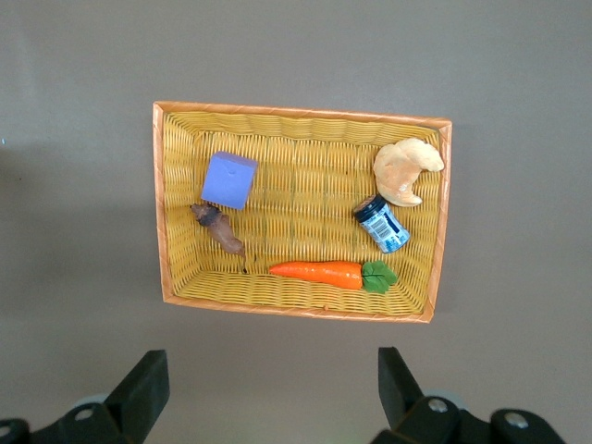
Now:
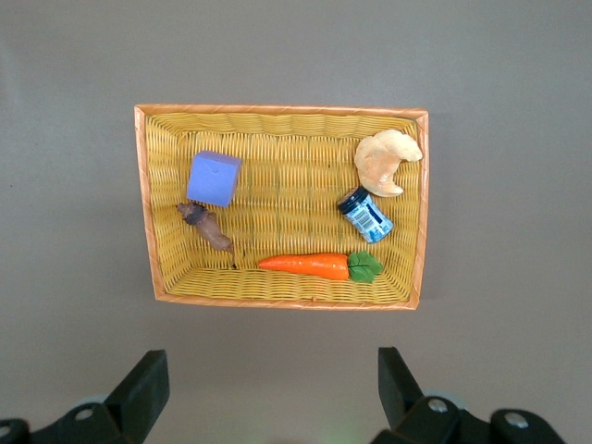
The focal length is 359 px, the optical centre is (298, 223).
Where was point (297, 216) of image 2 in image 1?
[311, 222]
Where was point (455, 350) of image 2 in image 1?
[466, 365]
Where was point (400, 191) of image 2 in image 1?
[419, 201]
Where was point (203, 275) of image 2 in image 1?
[212, 278]
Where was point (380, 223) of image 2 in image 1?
[397, 233]
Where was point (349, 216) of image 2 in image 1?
[365, 225]
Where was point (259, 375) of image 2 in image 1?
[264, 383]
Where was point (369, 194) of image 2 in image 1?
[387, 203]
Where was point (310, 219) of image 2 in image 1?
[324, 226]
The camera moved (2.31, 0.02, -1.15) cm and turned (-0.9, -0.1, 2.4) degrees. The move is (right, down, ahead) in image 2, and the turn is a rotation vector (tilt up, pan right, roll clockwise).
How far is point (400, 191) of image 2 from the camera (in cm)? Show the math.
In image 1: (419, 201)
Lens distortion: small
Without the rotation = (419, 201) rotated by (0.9, 0.1, -2.4) degrees = (419, 190)
Parallax in x = 419 - 400 = 19 px
Pixels from centre = 419 - 298 = 121 px
Depth = (focal length * move right - pixels from centre * move ahead) / parallax = (359 * 2.31 - 121 * (-1.15)) / 19 = (829.29 - (-139.15)) / 19 = 968.44 / 19 = 51.0 cm
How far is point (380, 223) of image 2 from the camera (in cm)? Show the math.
In image 1: (397, 233)
Lens distortion: small
Without the rotation = (397, 233) rotated by (0.9, 0.1, -2.4) degrees = (398, 223)
Parallax in x = 398 - 380 = 18 px
Pixels from centre = 398 - 298 = 100 px
Depth = (focal length * move right - pixels from centre * move ahead) / parallax = (359 * 2.31 - 100 * (-1.15)) / 18 = (829.29 - (-115)) / 18 = 944.29 / 18 = 52.5 cm
